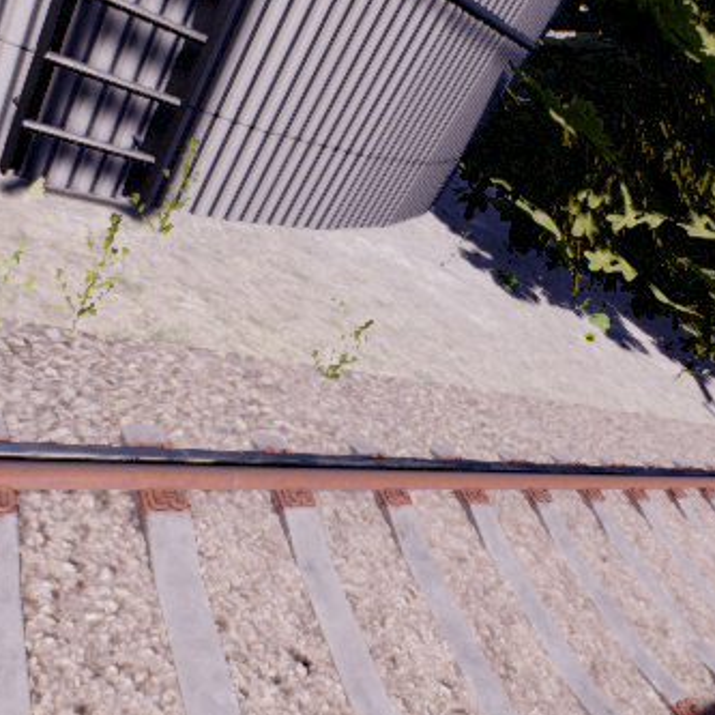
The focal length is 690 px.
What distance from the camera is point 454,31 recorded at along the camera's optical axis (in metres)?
6.97

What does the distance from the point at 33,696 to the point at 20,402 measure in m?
1.54

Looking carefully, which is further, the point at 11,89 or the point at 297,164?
the point at 297,164

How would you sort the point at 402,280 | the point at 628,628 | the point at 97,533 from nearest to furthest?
the point at 97,533, the point at 628,628, the point at 402,280

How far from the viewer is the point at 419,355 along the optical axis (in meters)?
6.76

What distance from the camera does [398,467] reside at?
448 cm

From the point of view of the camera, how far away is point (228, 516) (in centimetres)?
379

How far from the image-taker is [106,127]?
5617 millimetres

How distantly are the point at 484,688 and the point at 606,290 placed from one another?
9.46 meters

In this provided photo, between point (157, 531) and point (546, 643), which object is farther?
point (546, 643)

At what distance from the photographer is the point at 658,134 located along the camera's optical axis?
402 inches

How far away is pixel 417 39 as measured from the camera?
6.67 meters

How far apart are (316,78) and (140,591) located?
473cm

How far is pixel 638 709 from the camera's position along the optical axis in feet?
13.7

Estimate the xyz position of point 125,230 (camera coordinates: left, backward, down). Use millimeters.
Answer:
(1833, -5790, -1027)

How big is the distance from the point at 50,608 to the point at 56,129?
351 cm

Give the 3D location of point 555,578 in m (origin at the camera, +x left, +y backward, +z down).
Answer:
(-1.43, -4.80, 1.58)

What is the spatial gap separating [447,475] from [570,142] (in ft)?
19.9

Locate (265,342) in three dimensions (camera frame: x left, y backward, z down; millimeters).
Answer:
(697, -5558, -122)

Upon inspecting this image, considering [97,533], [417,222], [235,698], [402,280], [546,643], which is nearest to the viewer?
[235,698]

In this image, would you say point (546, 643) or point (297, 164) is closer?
point (546, 643)

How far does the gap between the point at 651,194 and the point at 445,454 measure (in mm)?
6967

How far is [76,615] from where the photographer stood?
9.88 feet
